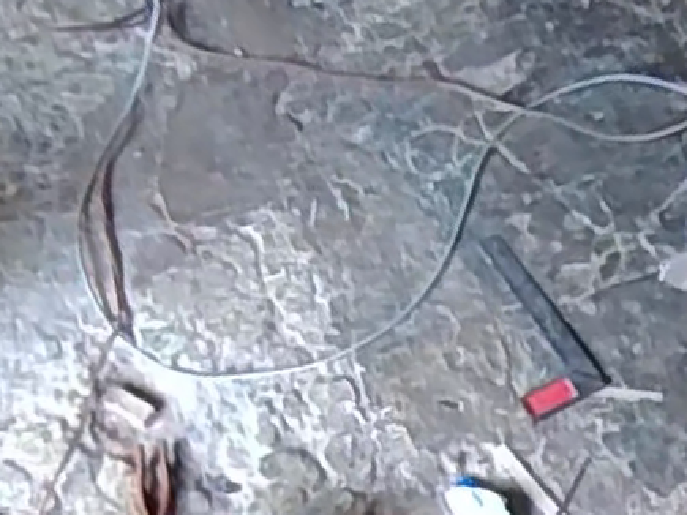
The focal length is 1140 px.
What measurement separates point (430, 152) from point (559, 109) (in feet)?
0.739

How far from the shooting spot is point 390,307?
1629mm

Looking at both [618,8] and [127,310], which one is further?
[618,8]

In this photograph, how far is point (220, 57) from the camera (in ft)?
6.320

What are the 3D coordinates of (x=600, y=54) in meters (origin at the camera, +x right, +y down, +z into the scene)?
(0.431, -0.342, 1.891)

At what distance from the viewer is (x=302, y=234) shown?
67.80 inches

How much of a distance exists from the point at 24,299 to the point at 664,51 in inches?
42.51

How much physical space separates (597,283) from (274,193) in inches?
19.82

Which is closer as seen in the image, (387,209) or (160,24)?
(387,209)

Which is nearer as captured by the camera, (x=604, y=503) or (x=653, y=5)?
(x=604, y=503)

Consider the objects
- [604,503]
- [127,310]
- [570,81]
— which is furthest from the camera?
[570,81]

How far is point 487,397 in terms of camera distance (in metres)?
1.547

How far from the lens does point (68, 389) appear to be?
161.9cm

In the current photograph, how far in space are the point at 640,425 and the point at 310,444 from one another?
44.6 centimetres

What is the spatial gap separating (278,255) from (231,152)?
0.212 metres

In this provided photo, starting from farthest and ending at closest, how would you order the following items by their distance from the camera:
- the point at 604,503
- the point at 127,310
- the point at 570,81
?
1. the point at 570,81
2. the point at 127,310
3. the point at 604,503

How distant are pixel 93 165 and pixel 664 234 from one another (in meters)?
0.866

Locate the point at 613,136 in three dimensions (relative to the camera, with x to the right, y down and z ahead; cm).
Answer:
(42.6, -19.3, 177.5)

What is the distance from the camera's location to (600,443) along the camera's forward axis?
58.56 inches

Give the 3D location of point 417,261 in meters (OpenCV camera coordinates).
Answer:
(0.110, 0.006, 1.676)

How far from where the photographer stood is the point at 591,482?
145.7cm

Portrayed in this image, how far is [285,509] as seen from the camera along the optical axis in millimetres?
1491

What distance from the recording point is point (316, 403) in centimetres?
155.8
